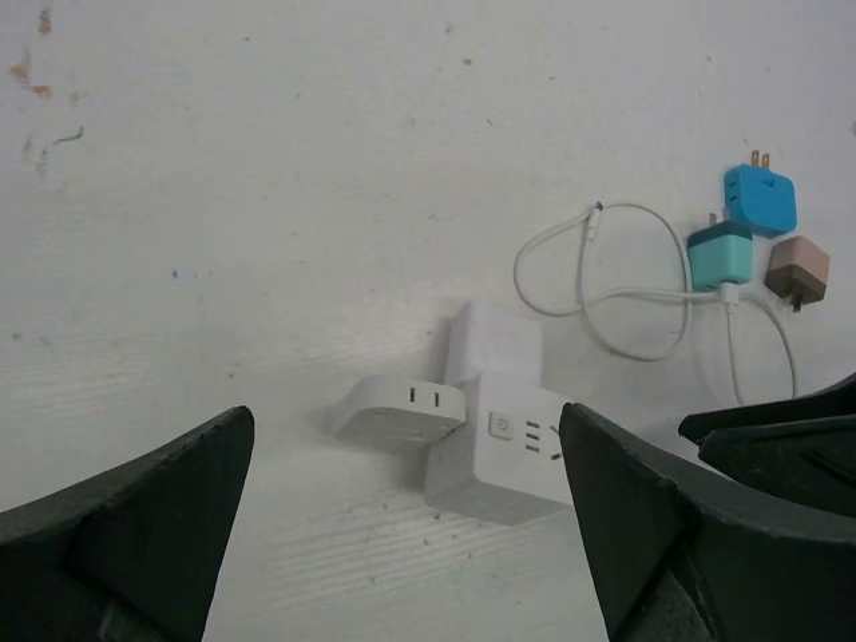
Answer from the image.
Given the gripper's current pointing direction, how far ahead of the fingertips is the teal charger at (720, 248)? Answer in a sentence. Only counting the approach direction, the teal charger at (720, 248) is forward of the fingertip plane by 8.5 in.
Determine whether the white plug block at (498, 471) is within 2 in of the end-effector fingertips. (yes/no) No
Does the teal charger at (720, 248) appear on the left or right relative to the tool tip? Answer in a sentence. The lateral correction needed for the teal charger at (720, 248) is to the right.
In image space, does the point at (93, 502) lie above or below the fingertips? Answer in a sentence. The point at (93, 502) appears below the fingertips in the picture.
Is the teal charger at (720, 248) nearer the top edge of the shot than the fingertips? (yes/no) Yes.
